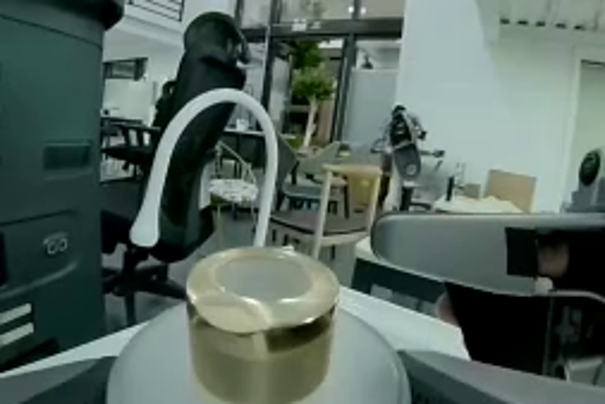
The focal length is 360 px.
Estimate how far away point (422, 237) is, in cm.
15.1
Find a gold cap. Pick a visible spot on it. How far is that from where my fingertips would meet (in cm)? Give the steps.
Where the fingertips would meet: pixel (285, 353), depth ≈ 11.0 cm
Gold cap: pixel (259, 304), depth ≈ 5.9 cm
Ahead = object depth - fingertip depth = 5.9 - 11.0 = -5.1 cm
Right of the fingertips ≈ -0.8 cm
Down from the fingertips ≈ -3.4 cm
Distance = √(ahead² + right² + down²) = √((-5.1)² + (-0.8)² + (-3.4)²) = 6.2 cm
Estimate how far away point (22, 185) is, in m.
0.517
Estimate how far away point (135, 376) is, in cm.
6.9
